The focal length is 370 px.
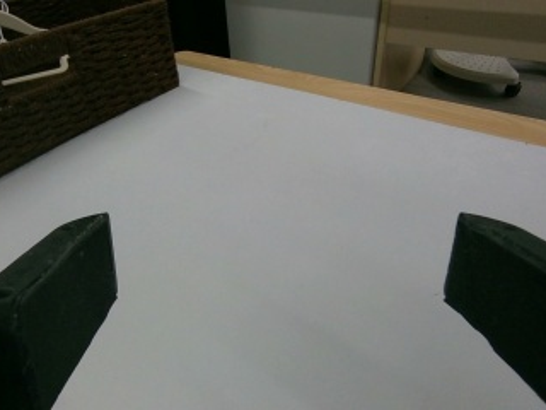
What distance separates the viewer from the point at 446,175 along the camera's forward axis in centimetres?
34.5

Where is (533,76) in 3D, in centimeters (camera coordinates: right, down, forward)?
(120.8, -60.1, 180.7)

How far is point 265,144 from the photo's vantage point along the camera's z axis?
0.40 meters

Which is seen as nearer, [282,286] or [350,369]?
[350,369]

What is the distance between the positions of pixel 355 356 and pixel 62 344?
189 mm

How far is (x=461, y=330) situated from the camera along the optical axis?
0.23m

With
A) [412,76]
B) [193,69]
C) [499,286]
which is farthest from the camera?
[412,76]

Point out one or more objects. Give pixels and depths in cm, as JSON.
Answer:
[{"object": "basket", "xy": [14, 110], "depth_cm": 37.2}]

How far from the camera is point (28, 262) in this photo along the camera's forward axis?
0.224ft

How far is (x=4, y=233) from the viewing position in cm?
31.9

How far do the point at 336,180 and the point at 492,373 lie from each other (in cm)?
18.9

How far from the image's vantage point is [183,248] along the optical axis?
295 mm

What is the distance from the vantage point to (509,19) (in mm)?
1205

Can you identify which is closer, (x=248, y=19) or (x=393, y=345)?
(x=393, y=345)

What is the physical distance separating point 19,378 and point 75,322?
15 millimetres

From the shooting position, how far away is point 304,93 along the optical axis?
1.615 ft

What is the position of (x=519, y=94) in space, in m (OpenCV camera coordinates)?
(1.074, -0.482, 1.692)

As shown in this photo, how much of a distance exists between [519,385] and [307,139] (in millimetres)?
277
